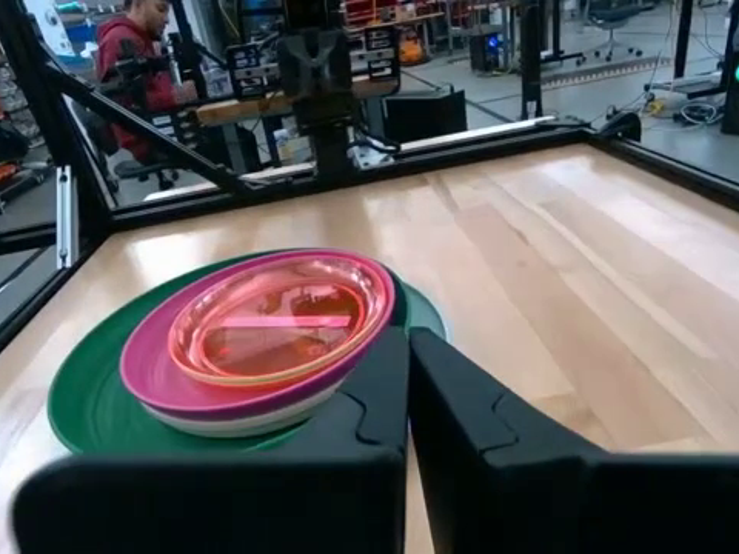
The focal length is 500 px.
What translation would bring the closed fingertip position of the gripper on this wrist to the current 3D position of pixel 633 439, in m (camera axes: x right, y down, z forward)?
(0.139, 0.071, 0.170)

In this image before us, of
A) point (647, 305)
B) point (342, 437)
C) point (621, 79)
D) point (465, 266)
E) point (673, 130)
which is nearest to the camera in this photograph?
point (342, 437)

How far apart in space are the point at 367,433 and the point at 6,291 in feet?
2.364

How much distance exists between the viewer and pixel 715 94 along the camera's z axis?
3.627 metres

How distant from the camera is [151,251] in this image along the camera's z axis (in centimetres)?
63.8

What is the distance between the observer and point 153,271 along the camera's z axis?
1.904 ft

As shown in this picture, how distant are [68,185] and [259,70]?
13.08 inches

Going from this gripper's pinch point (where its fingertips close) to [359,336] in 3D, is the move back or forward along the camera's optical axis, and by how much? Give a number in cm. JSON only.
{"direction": "forward", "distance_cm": 20.5}

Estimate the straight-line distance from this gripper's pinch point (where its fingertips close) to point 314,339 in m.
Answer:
0.244

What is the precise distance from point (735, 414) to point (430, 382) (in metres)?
0.285

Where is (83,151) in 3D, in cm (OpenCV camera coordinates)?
(-40.4, -17.8, 69.3)

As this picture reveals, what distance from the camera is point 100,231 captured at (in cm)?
71.4

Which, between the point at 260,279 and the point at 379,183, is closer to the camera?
the point at 260,279

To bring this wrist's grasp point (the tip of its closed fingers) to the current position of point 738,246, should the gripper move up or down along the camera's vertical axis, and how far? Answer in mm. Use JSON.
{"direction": "up", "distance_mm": 44}

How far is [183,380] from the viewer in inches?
12.16

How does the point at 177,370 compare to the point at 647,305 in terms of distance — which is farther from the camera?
the point at 647,305

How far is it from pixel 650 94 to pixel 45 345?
4.446m

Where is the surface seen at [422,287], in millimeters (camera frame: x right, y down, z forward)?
(47, 9, 451)

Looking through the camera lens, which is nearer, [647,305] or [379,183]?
[647,305]

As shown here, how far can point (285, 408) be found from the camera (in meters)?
0.273

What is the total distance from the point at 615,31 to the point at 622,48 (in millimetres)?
229

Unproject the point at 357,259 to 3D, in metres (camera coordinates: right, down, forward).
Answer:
(-0.010, -0.014, 0.404)

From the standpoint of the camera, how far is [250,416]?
0.270m

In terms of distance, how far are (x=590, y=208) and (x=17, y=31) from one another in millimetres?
728

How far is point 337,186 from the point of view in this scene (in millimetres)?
738

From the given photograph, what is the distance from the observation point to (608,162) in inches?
25.59

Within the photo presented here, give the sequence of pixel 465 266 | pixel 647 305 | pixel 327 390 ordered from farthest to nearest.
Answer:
1. pixel 465 266
2. pixel 647 305
3. pixel 327 390
